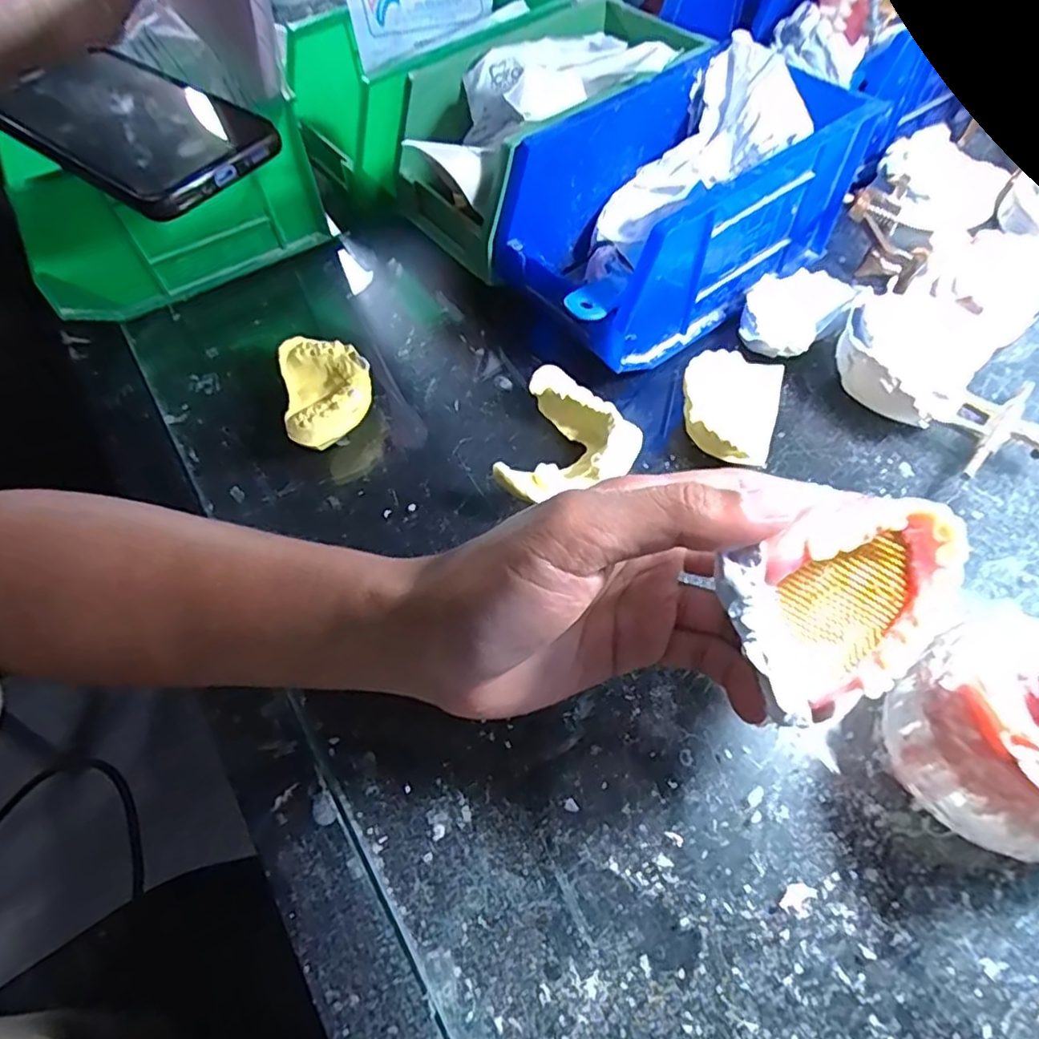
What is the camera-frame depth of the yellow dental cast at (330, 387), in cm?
32.5
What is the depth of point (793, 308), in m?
0.320
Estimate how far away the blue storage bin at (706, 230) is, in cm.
33.2
